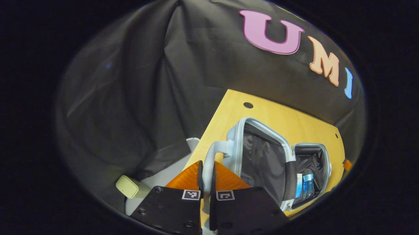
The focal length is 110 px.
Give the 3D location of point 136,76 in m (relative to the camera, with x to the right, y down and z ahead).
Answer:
(-0.326, -0.220, 0.354)

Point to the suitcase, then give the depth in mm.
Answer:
(261,160), 231 mm

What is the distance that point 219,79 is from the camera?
0.550 meters

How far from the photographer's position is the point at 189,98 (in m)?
0.668

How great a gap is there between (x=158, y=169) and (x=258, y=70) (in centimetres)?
98.7

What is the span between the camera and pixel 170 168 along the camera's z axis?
2.309ft

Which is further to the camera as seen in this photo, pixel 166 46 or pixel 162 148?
pixel 162 148

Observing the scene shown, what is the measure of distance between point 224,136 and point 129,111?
0.447m

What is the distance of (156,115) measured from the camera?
1.866 ft

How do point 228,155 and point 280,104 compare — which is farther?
point 280,104

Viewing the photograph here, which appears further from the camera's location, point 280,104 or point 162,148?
point 162,148

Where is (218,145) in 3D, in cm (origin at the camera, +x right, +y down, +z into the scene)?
(1.5, 4.7, 16.6)

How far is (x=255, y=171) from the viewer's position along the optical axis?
212mm

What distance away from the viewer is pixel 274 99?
20.93 inches

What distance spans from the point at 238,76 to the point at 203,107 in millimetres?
342

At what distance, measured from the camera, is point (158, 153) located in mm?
674

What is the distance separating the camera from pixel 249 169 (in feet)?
0.701

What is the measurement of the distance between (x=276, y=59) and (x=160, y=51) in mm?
578
